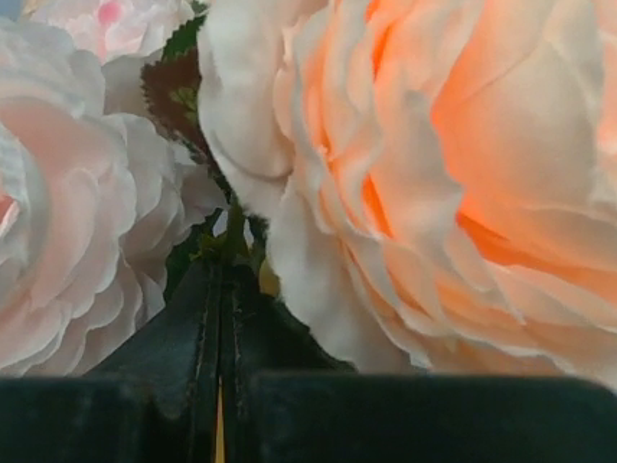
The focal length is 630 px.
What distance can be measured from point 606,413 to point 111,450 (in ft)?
0.090

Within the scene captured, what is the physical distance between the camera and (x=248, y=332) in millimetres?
99

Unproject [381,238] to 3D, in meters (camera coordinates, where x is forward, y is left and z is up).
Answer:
(0.077, -0.009, -0.001)

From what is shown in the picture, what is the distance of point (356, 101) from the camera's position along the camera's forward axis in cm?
7.7

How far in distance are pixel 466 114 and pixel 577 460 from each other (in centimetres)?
5.0

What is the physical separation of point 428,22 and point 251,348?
2.00 inches

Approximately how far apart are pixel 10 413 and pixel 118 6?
0.498 ft

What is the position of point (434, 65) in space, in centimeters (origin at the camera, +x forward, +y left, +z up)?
(7.5, -1.5, 2.0)

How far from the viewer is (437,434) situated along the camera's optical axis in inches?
1.36

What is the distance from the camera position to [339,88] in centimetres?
7.7

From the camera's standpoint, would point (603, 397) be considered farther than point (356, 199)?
No

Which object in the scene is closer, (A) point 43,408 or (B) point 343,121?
(A) point 43,408

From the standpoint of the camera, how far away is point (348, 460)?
0.033 metres

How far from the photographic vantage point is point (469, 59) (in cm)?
7.6

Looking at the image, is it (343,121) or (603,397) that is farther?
(343,121)

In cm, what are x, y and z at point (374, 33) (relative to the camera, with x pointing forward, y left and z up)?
(7.8, -0.8, 2.5)

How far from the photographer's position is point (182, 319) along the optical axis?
0.104 m

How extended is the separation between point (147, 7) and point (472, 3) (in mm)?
110

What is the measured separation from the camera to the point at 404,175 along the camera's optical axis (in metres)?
0.077

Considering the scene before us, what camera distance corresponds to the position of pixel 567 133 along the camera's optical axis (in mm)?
73
